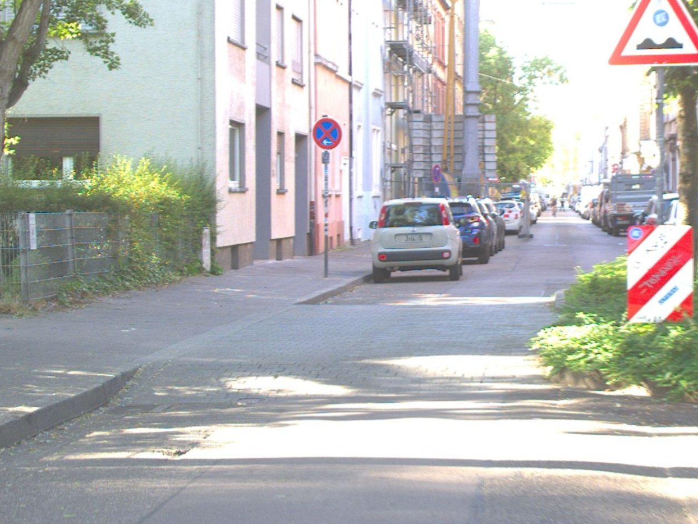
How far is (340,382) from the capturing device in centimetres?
1586

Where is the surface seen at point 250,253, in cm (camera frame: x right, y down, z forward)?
(-186, -16, 3652)

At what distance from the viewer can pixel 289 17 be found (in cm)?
4105

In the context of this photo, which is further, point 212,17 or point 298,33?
point 298,33

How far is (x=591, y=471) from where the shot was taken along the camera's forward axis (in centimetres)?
1075

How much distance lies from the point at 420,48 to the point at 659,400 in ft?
170

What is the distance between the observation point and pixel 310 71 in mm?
43817

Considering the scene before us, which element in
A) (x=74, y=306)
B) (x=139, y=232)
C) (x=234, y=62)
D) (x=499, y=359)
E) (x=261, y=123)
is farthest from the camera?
(x=261, y=123)

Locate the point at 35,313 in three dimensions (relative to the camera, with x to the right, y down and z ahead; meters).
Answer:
(-3.66, 0.59, 22.61)

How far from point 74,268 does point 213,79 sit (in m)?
10.8

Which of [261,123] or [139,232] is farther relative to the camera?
[261,123]

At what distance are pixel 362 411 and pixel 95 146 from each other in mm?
21073

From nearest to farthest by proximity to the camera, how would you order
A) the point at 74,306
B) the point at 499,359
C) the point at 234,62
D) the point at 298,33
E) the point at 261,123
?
the point at 499,359 → the point at 74,306 → the point at 234,62 → the point at 261,123 → the point at 298,33

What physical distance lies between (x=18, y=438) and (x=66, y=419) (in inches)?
48.6

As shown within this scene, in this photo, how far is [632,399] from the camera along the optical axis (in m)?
14.5

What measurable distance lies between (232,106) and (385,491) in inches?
962

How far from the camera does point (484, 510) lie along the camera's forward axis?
31.5 feet

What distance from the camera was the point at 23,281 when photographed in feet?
77.6

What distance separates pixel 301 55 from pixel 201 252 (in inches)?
476

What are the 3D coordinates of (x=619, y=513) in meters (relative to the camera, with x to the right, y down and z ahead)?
(1.33, 1.23, 9.42)

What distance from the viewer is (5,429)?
41.0 ft

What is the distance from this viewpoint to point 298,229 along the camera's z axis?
42.2m
